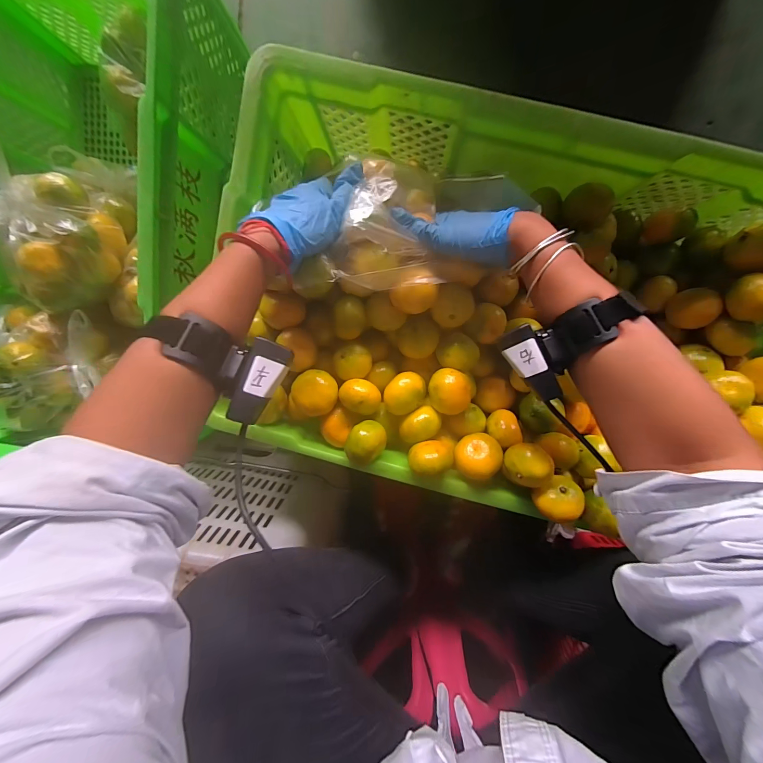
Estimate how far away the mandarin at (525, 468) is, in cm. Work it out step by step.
Edge pixels: (502, 465), (554, 465)
True size ≈ 5.5 cm
Size in the image = 554 - 502 = 52 px
Focal length ≈ 330 px
Distance = focal length × true size / size in the image = 330 × 5.5 / 52 = 34.9 cm
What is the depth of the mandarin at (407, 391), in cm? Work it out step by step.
Edge pixels: (404, 371), (404, 416)
True size ≈ 5.2 cm
Size in the image = 416 - 371 = 45 px
Distance = focal length × true size / size in the image = 330 × 5.2 / 45 = 38.1 cm
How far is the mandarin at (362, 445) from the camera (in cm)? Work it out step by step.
Edge pixels: (365, 420), (365, 465)
True size ≈ 4.9 cm
Size in the image = 465 - 420 = 45 px
Distance = focal length × true size / size in the image = 330 × 4.9 / 45 = 35.9 cm
